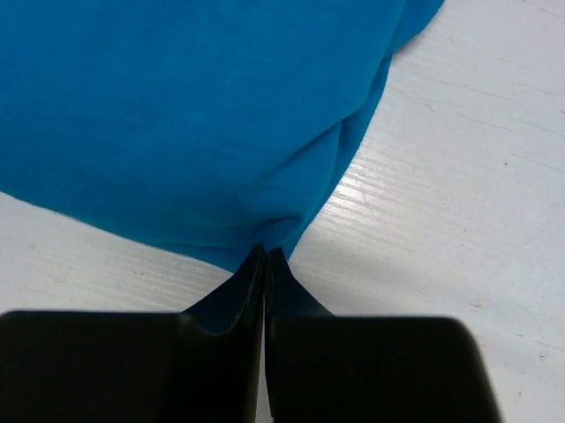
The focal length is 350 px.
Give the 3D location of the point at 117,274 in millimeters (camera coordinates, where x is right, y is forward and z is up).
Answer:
(-74, 153, -26)

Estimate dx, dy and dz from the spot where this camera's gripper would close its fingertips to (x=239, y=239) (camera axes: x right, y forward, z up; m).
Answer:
(-0.013, 0.004, 0.007)

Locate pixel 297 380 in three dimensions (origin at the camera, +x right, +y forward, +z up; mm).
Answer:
(1, 30, -14)

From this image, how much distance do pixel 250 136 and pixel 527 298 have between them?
149 millimetres

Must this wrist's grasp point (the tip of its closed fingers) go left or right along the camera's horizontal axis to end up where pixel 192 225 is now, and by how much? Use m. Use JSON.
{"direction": "left", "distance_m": 0.033}

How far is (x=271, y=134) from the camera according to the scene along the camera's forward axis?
148 mm

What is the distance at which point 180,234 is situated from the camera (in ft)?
0.497

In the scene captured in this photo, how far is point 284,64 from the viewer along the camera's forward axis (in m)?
0.148

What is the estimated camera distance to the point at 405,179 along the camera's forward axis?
15.9 cm

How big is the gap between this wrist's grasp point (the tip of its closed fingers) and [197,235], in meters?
0.032

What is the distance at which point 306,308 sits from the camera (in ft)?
0.266

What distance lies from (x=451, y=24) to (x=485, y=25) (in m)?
0.017

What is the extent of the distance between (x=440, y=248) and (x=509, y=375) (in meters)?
0.070

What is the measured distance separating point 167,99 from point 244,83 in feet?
0.110

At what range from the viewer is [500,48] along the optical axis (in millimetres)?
161

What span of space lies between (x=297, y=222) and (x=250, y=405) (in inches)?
3.35

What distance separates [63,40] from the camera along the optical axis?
0.142 m

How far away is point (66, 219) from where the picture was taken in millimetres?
152

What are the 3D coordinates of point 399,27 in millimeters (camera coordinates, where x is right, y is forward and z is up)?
(52, 153, 84)

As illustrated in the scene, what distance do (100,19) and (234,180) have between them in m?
0.087

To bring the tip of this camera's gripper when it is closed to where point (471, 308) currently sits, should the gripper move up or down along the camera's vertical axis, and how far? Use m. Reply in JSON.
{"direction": "down", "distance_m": 0.027}

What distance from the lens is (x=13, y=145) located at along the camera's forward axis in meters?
0.141
